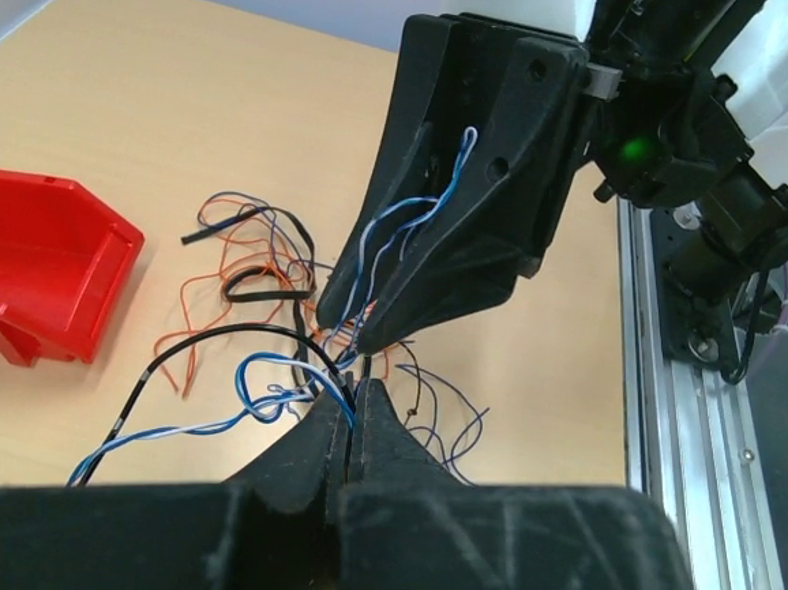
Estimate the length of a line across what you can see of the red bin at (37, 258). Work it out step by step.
Actual span ≈ 13.5 cm
Edge pixels: (15, 362), (45, 177)
Span in pixels = sqrt((45 - 15)^2 + (362 - 177)^2) = 187 px
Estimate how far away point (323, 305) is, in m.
0.196
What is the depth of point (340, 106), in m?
0.607
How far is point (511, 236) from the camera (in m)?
0.207
